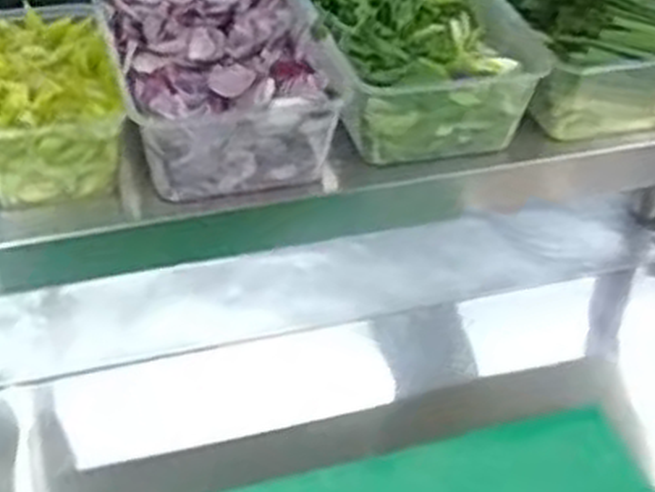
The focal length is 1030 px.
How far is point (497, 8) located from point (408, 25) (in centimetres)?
7.8

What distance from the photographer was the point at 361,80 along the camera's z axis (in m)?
0.780

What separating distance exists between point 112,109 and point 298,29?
0.592 ft

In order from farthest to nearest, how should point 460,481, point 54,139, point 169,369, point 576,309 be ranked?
point 576,309 → point 169,369 → point 460,481 → point 54,139

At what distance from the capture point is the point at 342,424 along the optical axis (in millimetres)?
1029

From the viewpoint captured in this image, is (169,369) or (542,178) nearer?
(542,178)

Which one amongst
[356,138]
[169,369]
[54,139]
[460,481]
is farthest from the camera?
[169,369]

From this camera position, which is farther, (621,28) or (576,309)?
(576,309)

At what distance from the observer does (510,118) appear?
0.789 meters

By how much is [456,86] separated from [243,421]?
1.807 feet

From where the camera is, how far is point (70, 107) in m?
0.708

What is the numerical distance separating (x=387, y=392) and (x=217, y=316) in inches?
8.27

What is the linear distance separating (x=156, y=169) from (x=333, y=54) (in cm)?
16.5

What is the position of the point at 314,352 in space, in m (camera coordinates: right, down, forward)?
(-0.014, 0.116, 1.129)

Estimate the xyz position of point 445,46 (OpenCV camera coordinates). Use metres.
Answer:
(0.099, -0.167, 0.859)

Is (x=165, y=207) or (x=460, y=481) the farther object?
(x=460, y=481)

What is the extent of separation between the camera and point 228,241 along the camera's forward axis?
2.483 feet

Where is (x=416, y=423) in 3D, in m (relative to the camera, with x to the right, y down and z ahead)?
(0.089, 0.177, 1.035)

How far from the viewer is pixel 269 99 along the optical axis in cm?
72.6

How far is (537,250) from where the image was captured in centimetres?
125.3

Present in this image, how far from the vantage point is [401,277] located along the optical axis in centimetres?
116.4

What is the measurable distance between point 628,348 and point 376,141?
547mm

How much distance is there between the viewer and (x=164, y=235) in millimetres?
735
